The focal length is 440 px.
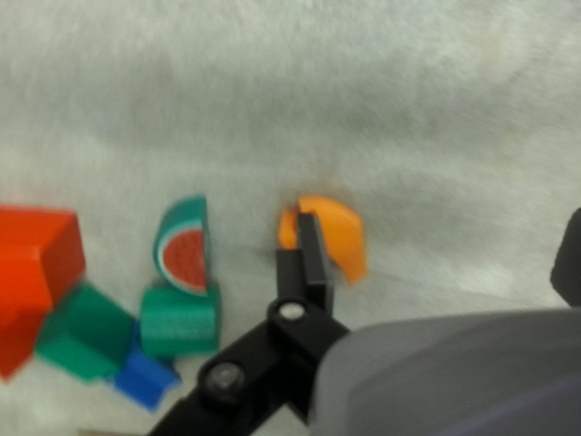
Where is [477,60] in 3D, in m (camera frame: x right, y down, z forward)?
(0.080, -0.067, 0.188)

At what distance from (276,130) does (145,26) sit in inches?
2.75

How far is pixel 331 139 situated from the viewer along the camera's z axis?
0.209 meters

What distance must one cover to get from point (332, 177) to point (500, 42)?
0.094 meters

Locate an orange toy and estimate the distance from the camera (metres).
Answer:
(347, 235), 0.214 metres

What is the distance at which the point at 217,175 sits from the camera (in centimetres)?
21.9

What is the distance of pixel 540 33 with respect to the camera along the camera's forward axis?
182mm

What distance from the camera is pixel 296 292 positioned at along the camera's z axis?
117 millimetres

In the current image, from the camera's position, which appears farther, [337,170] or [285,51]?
[337,170]

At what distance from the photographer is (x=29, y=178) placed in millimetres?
214

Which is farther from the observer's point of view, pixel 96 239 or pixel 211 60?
pixel 96 239

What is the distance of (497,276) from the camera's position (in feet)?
0.914

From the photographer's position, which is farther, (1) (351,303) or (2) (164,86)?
(1) (351,303)

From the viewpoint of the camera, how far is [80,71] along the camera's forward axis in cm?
18.2

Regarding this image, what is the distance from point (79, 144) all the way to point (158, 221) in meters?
0.055

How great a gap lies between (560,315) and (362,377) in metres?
0.041

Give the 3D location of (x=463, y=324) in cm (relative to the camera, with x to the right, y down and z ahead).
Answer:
(3.2, 2.0, 8.1)

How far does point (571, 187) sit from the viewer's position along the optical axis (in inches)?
9.23
